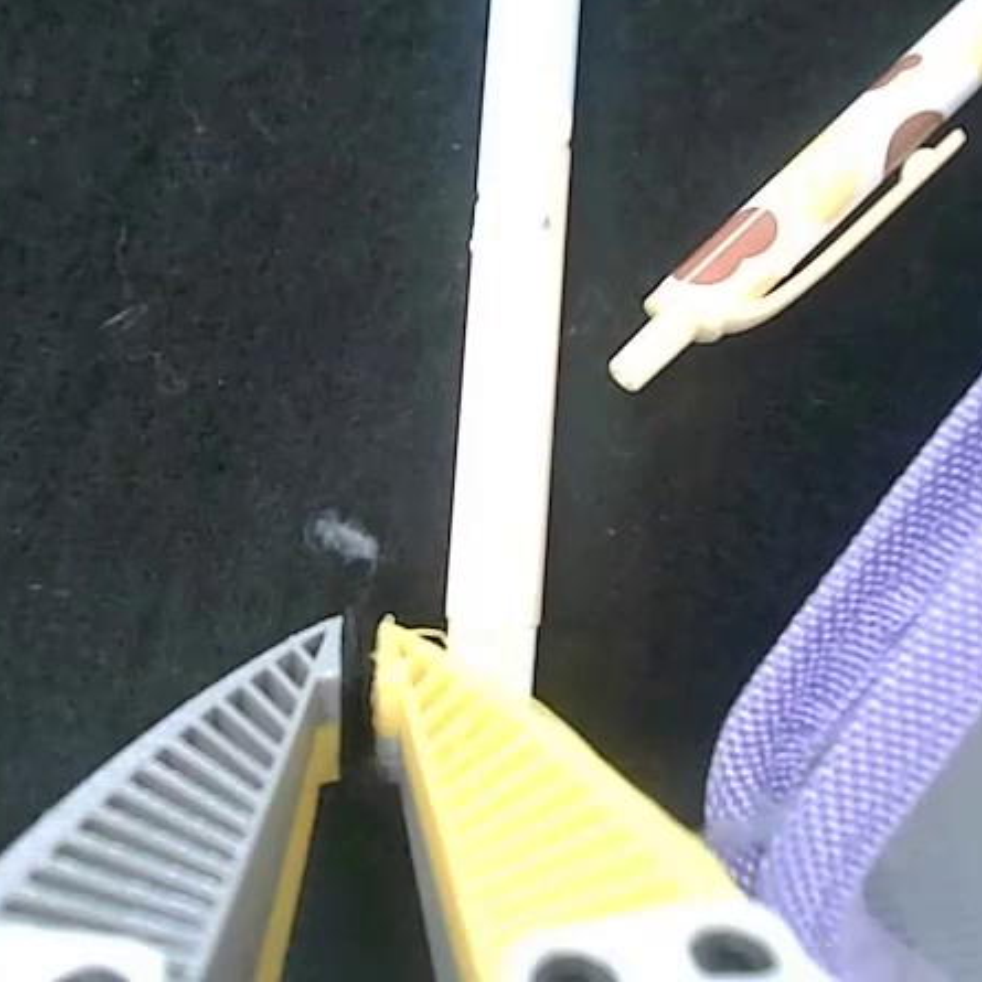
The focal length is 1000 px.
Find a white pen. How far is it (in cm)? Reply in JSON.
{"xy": [504, 299], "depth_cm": 13.5}
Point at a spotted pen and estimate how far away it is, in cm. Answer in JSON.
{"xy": [850, 166], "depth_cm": 13.3}
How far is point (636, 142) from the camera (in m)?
0.139
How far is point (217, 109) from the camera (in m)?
0.138
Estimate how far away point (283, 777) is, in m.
0.099
